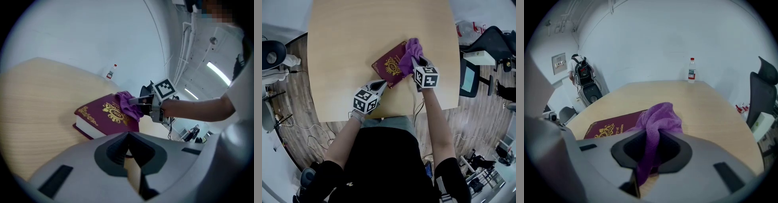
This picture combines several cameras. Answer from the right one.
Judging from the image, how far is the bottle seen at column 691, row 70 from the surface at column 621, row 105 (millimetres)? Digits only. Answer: 629
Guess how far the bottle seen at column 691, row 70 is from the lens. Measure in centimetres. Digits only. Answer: 45.3
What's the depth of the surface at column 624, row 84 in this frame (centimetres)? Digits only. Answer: 91.2
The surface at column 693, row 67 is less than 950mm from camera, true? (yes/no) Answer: Yes.
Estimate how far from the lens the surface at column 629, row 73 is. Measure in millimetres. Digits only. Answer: 791
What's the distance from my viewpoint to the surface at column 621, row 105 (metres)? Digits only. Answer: 0.327
